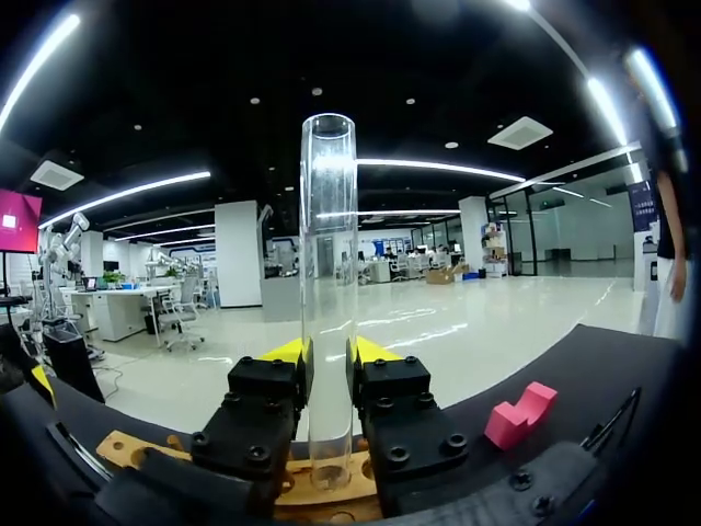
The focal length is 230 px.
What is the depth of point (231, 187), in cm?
408.2
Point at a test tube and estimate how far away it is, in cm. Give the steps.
Location: (326, 178)
Endpoints: (302, 302), (356, 302)
Size in the image = 356 − 302 = 54 px
Actual size ≈ 2.1 cm
Distance = focal length × actual size / size in the image = 230 × 2.1 / 54 = 8.9 cm
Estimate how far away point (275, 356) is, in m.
0.087
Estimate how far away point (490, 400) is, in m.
0.206
